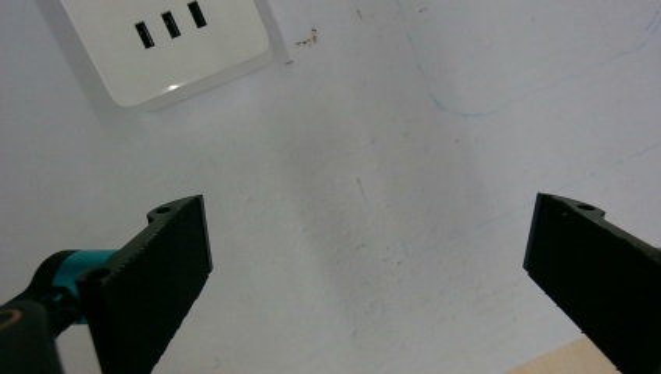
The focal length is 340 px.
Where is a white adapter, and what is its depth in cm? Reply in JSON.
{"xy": [169, 47], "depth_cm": 16.9}
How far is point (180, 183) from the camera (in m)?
0.209
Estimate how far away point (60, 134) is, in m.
0.197
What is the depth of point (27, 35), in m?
0.187
